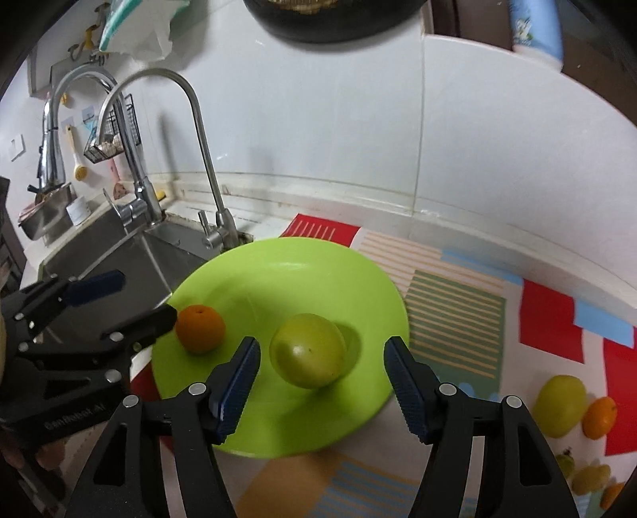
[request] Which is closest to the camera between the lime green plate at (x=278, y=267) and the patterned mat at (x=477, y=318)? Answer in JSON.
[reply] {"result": "patterned mat"}
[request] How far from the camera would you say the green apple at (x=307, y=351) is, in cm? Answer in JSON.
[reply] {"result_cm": 13.8}
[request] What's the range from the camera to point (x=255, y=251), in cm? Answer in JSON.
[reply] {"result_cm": 26.6}
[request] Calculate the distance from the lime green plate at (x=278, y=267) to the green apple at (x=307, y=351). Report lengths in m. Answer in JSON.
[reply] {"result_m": 0.131}
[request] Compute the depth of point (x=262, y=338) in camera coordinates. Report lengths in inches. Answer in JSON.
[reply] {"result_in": 7.7}
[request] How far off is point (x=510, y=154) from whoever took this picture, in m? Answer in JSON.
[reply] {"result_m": 0.166}
